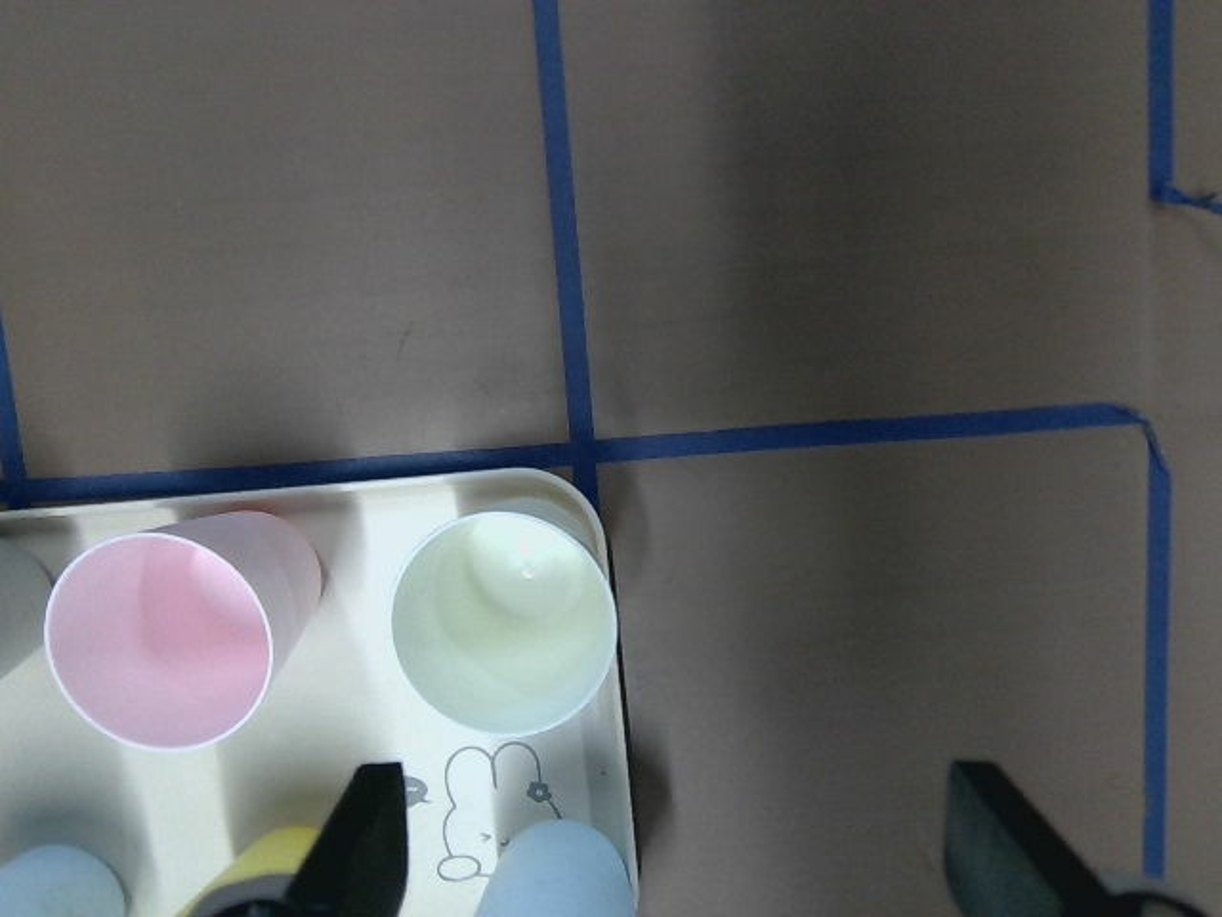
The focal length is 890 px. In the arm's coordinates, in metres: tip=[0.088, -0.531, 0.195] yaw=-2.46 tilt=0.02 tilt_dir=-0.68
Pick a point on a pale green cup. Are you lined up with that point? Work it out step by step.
Pale green cup: at (505, 621)
Where the gripper would land: (651, 548)
Gap right in the image ~ -0.063 m
Gap up in the image ~ -0.030 m
Image right, in the arm's axes = (cos(yaw), sin(yaw)) = (cos(-2.46), sin(-2.46)) = (-0.777, -0.630)
Image up, in the arm's axes = (-sin(yaw), cos(yaw)) = (0.630, -0.777)
Move = gap right * image right + gap up * image up = -0.063 * (-0.777, -0.630) + (-0.030) * (0.630, -0.777) = (0.030, 0.063) m
Goal = tip + move = (0.088, -0.531) + (0.030, 0.063) = (0.118, -0.468) m
Distance to move = sqrt(0.030**2 + 0.063**2) = 0.070 m
Lined up (within 0.02 m)? 0.070 >= 0.02, so no
